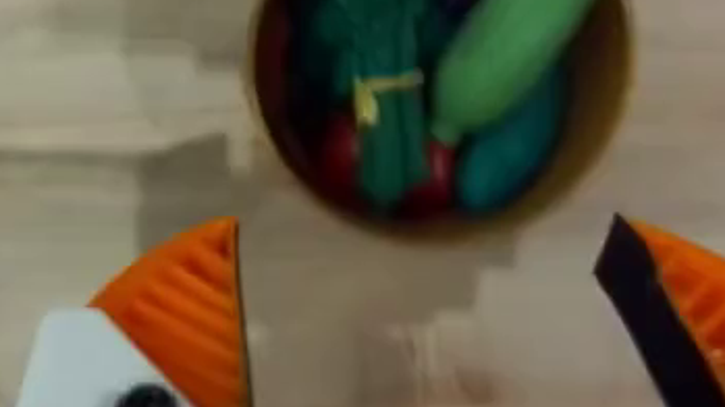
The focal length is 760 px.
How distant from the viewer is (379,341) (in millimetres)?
390

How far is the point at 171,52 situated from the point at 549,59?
17.5 centimetres

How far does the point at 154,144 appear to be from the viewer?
36.8 centimetres

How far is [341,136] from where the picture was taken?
1.127 feet

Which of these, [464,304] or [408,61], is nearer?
[408,61]

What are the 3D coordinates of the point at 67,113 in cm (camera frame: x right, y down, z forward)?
(-14.5, -4.5, 36.0)

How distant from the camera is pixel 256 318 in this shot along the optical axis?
0.377 m

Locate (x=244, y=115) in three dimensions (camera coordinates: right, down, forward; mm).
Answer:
(-59, -44, 375)

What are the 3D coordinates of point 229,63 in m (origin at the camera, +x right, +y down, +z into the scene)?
(-0.066, -0.069, 0.373)

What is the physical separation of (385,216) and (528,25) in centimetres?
9.8

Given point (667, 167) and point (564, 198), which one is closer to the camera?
point (564, 198)

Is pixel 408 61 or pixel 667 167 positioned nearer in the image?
pixel 408 61

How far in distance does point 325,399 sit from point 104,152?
0.168 metres

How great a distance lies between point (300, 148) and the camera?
0.348 meters

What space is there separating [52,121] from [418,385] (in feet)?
0.749

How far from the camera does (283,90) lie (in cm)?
34.4

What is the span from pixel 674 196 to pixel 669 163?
1.7 centimetres

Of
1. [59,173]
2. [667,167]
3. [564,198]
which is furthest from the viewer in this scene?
[667,167]

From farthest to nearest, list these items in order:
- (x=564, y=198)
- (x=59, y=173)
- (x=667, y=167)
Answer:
1. (x=667, y=167)
2. (x=59, y=173)
3. (x=564, y=198)

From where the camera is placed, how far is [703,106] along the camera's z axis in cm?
41.9

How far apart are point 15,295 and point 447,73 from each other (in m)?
0.233

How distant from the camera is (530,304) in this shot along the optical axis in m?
0.405

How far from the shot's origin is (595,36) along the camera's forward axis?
0.338 m
